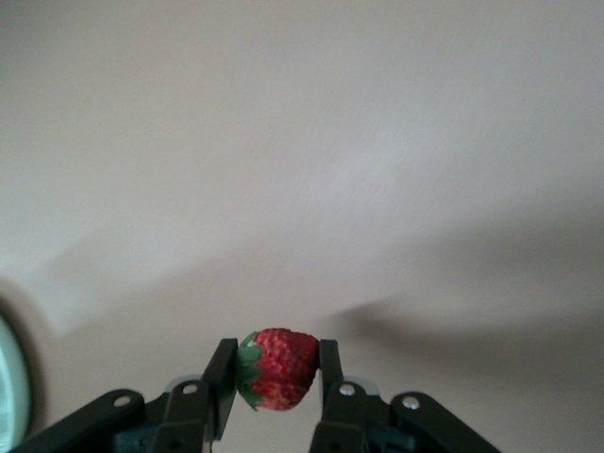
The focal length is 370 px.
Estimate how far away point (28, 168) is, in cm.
34.2
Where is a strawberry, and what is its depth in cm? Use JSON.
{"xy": [277, 359], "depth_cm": 14.0}
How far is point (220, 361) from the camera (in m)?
0.135
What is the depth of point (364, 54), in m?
0.205
